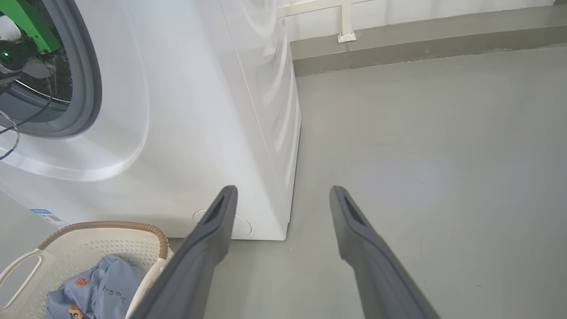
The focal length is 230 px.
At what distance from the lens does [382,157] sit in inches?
20.60

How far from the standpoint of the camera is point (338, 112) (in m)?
0.666

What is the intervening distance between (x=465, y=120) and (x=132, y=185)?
69.7 cm

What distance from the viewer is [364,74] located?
777mm

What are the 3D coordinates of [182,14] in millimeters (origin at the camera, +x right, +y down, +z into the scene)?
(-75, -108, 165)

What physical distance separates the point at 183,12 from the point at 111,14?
77mm

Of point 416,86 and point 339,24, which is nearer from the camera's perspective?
point 416,86

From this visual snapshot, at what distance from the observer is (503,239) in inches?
14.14

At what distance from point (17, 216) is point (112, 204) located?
1.821 ft

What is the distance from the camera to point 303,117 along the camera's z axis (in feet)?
2.229

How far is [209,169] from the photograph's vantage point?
0.951ft

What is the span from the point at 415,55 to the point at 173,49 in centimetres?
83.1

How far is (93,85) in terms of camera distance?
238 millimetres

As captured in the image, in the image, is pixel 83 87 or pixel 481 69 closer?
pixel 83 87

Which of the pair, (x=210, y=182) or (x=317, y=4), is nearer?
(x=210, y=182)

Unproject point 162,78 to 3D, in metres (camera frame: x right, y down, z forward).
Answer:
(-0.109, -0.073, 0.205)

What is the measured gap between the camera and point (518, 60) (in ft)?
2.199

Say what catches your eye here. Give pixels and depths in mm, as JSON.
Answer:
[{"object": "washing machine", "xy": [199, 103], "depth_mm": 220}]
